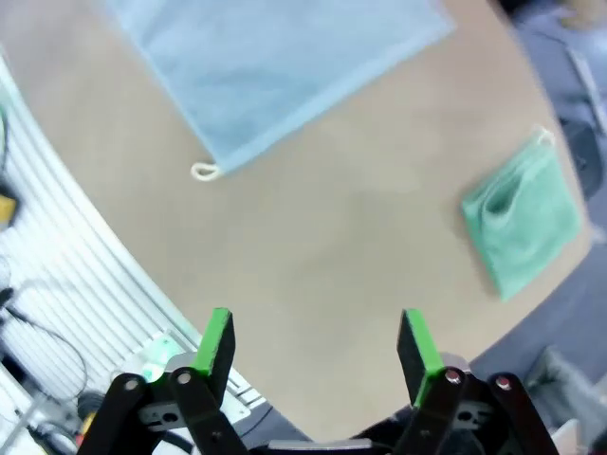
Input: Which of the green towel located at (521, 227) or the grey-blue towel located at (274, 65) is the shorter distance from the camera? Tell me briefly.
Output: The grey-blue towel.
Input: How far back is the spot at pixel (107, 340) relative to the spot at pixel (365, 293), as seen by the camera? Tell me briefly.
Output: By about 0.133 m.
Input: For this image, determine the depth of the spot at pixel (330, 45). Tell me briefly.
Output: Close to 0.352 m.
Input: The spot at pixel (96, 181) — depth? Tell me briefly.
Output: About 0.362 m from the camera.
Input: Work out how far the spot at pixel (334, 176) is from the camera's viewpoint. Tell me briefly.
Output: Depth: 0.392 m.
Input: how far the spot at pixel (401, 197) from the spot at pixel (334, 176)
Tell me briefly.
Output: Roughly 0.088 m in a straight line.
